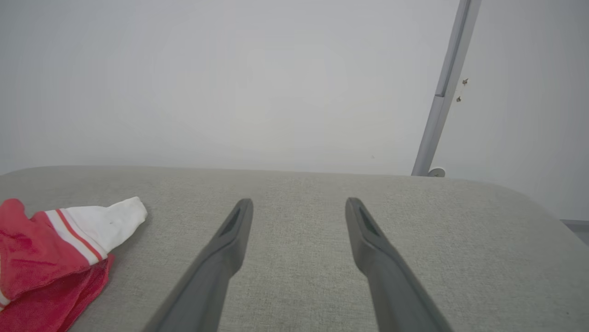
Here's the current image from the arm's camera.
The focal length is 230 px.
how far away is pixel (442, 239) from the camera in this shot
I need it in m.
0.27 m.
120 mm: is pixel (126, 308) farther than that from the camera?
Yes.
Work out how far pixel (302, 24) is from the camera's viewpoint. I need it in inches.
17 in.
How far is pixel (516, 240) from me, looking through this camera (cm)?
27 cm.
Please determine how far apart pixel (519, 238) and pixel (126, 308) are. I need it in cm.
45 cm.
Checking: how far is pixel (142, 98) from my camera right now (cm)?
53 cm.
